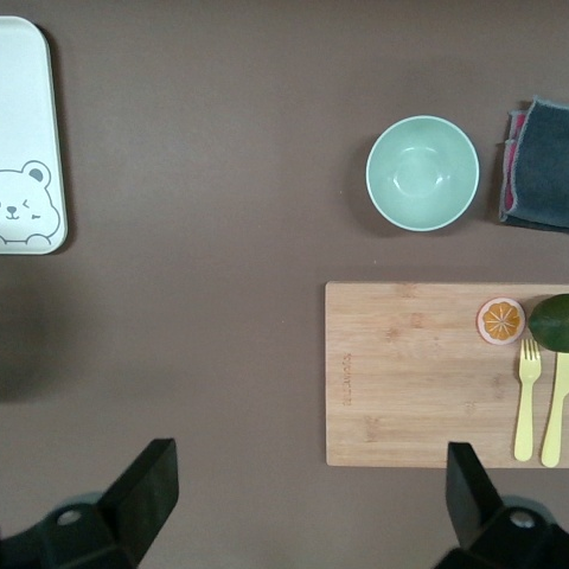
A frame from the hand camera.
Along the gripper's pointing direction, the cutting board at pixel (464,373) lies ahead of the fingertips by 391 mm.
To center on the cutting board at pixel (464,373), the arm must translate right.
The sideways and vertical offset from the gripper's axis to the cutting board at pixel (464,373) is 159 mm to the right and 94 mm down.
